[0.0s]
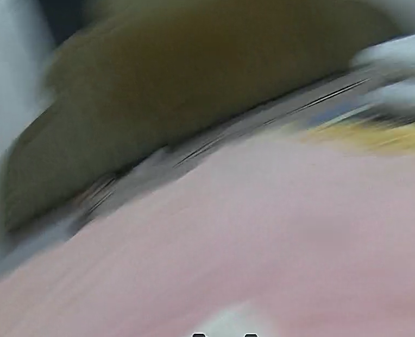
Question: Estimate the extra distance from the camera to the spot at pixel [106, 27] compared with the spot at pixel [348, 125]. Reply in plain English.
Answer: The distance from the camera to the spot at pixel [106, 27] minus the distance to the spot at pixel [348, 125] comes out to 0.76 m.

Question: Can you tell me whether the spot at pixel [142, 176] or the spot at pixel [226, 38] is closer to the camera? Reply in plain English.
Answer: The spot at pixel [142, 176] and the spot at pixel [226, 38] differ in depth, and the closer of them is the spot at pixel [142, 176].

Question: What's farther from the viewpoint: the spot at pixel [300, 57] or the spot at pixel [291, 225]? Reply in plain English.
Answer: Depth comparison of the spot at pixel [300, 57] and the spot at pixel [291, 225]: the farther is the spot at pixel [300, 57].

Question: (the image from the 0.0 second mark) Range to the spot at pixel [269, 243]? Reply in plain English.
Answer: Judging by eye, the spot at pixel [269, 243] is 0.44 m from the camera.

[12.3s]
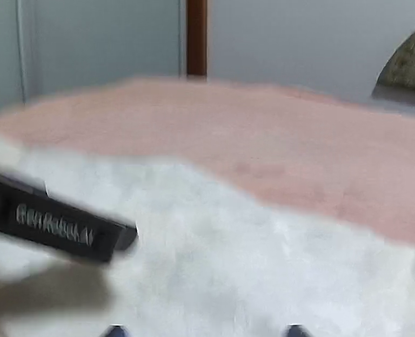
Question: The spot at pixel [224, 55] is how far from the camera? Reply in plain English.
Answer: The spot at pixel [224, 55] lies at roughly 1.76 m from the camera.

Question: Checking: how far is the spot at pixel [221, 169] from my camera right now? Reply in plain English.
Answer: Relative to the camera, the spot at pixel [221, 169] sits at a depth of 0.42 m.

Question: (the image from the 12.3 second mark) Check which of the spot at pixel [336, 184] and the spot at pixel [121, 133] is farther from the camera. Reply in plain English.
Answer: Looking at the spot at pixel [336, 184] and the spot at pixel [121, 133], the one further back is the spot at pixel [121, 133].

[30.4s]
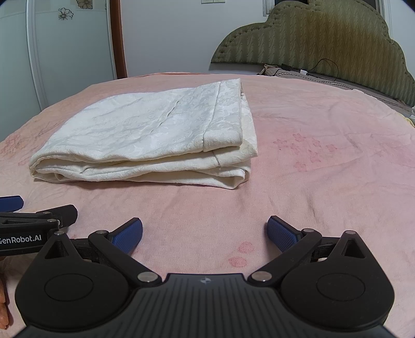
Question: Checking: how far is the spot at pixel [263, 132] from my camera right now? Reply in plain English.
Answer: In this image, the depth of the spot at pixel [263, 132] is roughly 0.29 m.

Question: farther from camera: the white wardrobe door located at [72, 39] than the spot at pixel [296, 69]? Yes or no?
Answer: no

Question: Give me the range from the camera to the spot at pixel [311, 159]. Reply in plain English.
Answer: Judging by eye, the spot at pixel [311, 159] is 0.23 m from the camera.

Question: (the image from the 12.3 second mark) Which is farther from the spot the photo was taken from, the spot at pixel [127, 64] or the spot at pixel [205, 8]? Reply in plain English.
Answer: Between the spot at pixel [127, 64] and the spot at pixel [205, 8], the greater distance from the camera belongs to the spot at pixel [205, 8].

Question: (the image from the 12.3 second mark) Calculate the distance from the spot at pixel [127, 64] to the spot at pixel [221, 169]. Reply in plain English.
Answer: The 3D distance between the spot at pixel [127, 64] and the spot at pixel [221, 169] comes to 1.13 m.

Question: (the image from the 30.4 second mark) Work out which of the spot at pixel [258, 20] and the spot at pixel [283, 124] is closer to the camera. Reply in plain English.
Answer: Between the spot at pixel [258, 20] and the spot at pixel [283, 124], the one more in the foreground is the spot at pixel [283, 124].

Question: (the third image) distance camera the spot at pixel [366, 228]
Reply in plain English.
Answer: The distance between the lens and the spot at pixel [366, 228] is 0.14 m.

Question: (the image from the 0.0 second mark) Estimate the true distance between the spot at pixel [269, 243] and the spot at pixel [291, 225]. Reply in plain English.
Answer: From the spot at pixel [269, 243] to the spot at pixel [291, 225] it is 0.04 m.

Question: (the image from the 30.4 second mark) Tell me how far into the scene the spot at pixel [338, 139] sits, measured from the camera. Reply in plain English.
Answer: The distance between the lens and the spot at pixel [338, 139] is 0.28 m.

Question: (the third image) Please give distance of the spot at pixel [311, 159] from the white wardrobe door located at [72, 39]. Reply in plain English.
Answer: The spot at pixel [311, 159] and the white wardrobe door located at [72, 39] are 1.42 m apart.

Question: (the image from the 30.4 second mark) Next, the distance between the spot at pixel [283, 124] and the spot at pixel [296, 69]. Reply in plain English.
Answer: Going straight from the spot at pixel [283, 124] to the spot at pixel [296, 69] covers 1.24 m.

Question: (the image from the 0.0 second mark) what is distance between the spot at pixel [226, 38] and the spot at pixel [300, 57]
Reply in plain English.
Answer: Between the spot at pixel [226, 38] and the spot at pixel [300, 57], the distance is 0.36 m.

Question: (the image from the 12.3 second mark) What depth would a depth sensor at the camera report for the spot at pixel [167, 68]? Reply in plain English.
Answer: The image puts the spot at pixel [167, 68] at a depth of 1.67 m.

